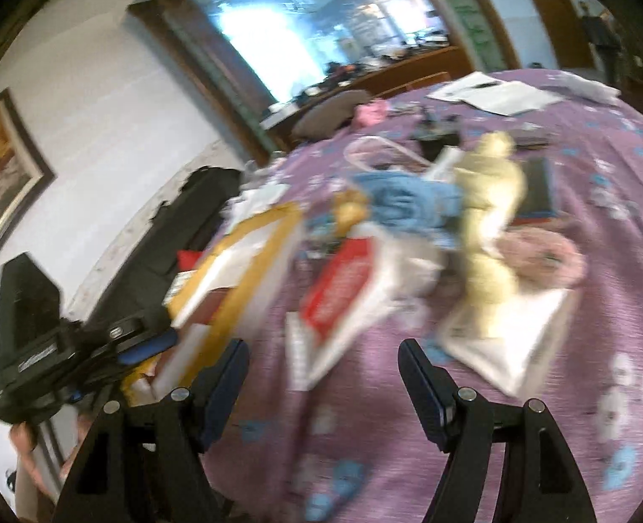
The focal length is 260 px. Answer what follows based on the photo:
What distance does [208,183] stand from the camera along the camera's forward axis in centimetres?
135.9

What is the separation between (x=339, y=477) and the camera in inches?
3.82

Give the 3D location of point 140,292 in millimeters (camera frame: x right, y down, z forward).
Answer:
(-831, 133, 974)

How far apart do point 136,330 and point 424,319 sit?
0.17 m

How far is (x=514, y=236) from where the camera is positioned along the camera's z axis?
115 millimetres

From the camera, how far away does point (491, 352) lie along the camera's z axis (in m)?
0.10

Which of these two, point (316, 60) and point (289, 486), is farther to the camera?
point (316, 60)

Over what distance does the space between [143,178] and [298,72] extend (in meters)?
1.12

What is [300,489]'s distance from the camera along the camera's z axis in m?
0.10

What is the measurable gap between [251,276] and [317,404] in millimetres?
127

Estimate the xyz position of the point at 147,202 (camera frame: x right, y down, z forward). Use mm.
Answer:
(-1003, -351, 1230)

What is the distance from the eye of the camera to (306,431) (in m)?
0.13

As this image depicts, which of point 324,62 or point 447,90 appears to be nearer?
point 447,90

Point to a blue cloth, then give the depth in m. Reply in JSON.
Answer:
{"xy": [406, 204], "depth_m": 0.133}

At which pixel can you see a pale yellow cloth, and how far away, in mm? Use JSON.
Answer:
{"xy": [490, 225], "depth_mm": 121}

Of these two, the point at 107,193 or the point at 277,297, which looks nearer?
the point at 277,297

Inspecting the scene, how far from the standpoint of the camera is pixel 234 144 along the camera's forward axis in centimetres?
171.4

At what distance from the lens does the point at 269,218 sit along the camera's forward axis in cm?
32.7

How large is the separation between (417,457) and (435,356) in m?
0.06

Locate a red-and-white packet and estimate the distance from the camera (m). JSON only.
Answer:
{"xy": [347, 292], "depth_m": 0.143}
